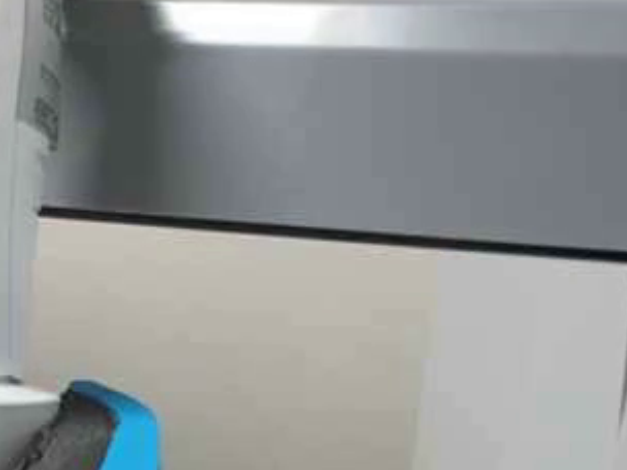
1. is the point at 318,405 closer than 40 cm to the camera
Nope.
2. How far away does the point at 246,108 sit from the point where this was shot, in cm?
19.6 cm.
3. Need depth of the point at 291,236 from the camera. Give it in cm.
20.2 cm.
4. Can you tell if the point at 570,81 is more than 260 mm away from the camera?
Nope.
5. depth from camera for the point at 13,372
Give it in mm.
119 mm.
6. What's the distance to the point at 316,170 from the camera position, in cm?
19.2 cm.
